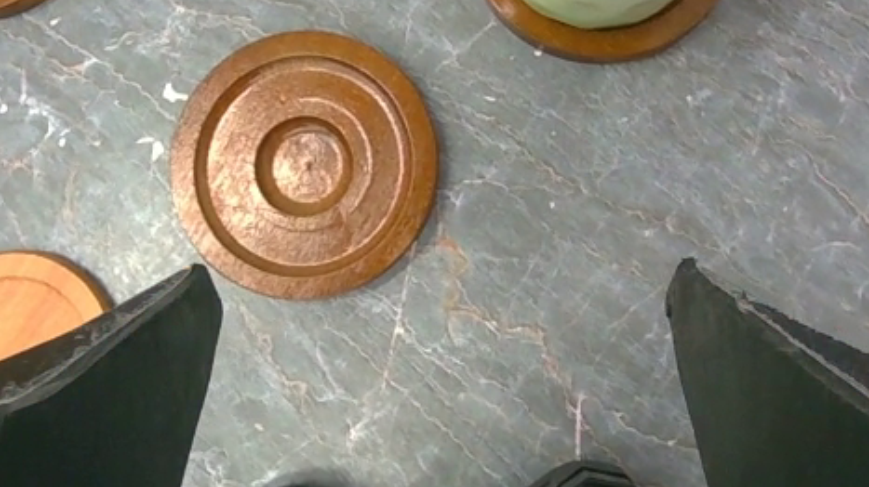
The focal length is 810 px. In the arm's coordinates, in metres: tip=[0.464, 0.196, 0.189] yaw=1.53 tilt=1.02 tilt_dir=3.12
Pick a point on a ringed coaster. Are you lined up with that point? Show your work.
Ringed coaster: at (304, 164)
Where the gripper would land, going straight down: (463, 295)
Error right in the image ≈ -0.064 m
Error up in the image ≈ 0.053 m
Image right, in the arm's axes = (cos(yaw), sin(yaw)) = (cos(1.53), sin(1.53)) = (0.041, 0.999)
Image up, in the arm's axes = (-sin(yaw), cos(yaw)) = (-0.999, 0.041)
Move = error right × image right + error up × image up = -0.064 × (0.041, 0.999) + 0.053 × (-0.999, 0.041) = (-0.056, -0.062) m
New position = tip + move = (0.464, 0.196) + (-0.056, -0.062) = (0.408, 0.134) m
Length of the move = √((-0.056)² + (-0.062)²) = 0.084 m
Lined up (within 0.02 m)? 0.084 ≥ 0.02, so no
